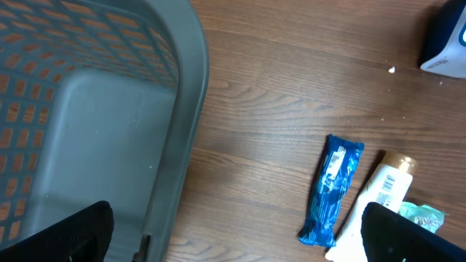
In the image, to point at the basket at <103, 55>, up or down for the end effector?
up
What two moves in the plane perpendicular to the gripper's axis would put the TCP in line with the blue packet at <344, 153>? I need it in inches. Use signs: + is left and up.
[-7.0, -5.1]
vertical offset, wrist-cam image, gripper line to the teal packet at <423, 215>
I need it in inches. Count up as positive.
-8.5
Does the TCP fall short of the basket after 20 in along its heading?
no
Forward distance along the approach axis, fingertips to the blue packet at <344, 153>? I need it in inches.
10.2
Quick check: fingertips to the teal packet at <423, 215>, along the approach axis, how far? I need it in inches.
8.3
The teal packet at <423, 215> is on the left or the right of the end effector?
right
